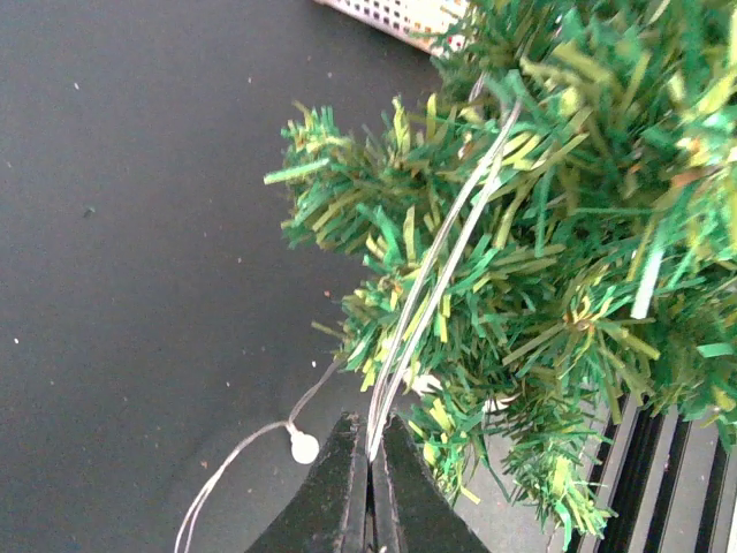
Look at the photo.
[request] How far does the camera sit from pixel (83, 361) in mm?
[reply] 275 mm
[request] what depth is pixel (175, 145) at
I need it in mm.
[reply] 350 mm
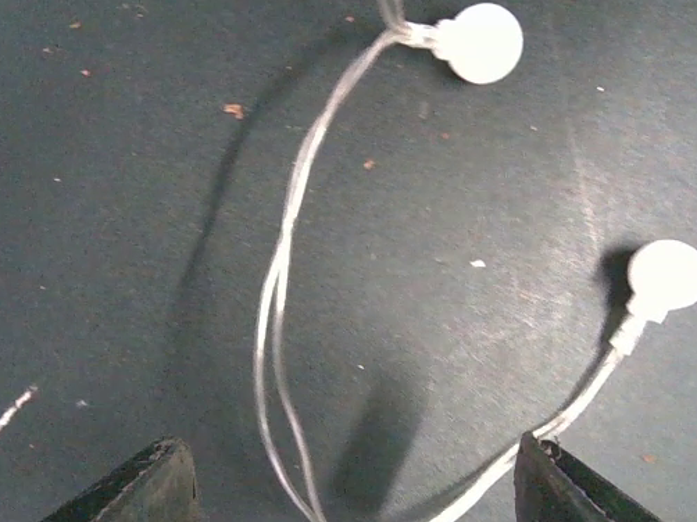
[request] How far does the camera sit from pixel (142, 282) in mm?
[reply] 113 mm
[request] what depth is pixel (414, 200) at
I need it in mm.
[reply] 121 mm
